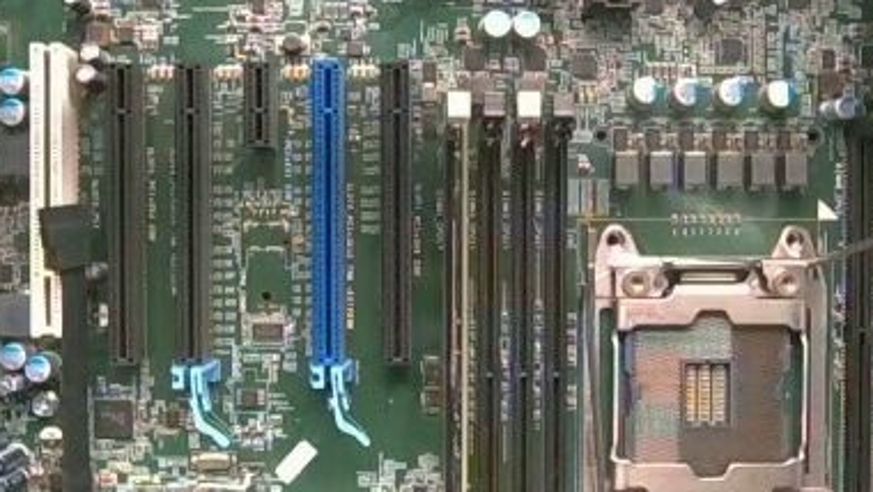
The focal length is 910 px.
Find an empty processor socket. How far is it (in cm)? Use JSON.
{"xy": [701, 385], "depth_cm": 27.8}
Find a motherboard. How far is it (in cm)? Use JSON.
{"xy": [269, 145], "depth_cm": 26.8}
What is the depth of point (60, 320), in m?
0.260
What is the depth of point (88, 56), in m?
0.264
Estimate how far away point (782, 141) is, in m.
0.279
